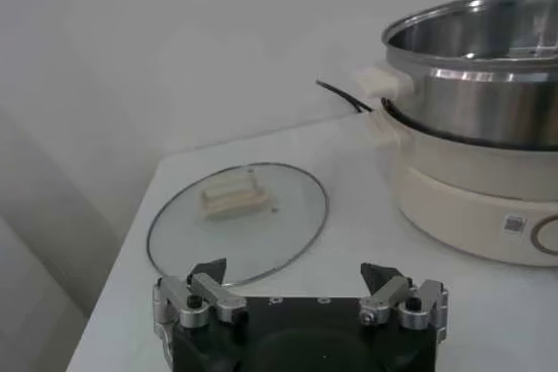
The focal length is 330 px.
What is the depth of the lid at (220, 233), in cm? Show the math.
Real span ≈ 26.4 cm
Opposite edges: (152, 264), (322, 187)
Span in the image = √((322 - 152)² + (264 - 187)²) = 187 px
Depth = focal length × real span / span in the image = 330 × 26.4 / 187 = 46.6 cm
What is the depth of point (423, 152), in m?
0.338
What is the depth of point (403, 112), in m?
0.342
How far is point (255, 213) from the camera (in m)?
0.487
